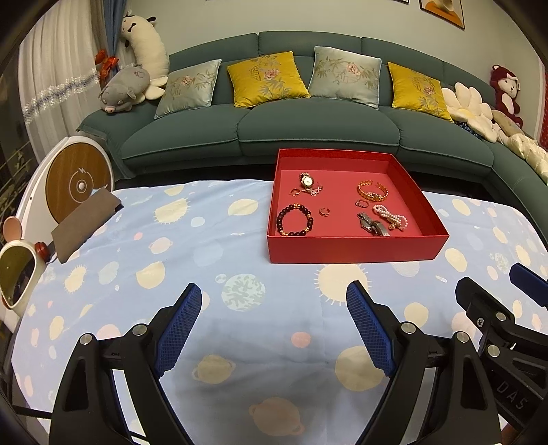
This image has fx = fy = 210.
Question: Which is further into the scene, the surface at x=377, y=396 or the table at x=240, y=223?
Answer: The table at x=240, y=223 is further away.

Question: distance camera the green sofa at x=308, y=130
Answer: Its depth is about 78.2 centimeters.

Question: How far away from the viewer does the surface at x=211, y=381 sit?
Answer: Roughly 16.2 centimeters.

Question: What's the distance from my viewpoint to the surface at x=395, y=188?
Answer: Roughly 36.9 centimeters.

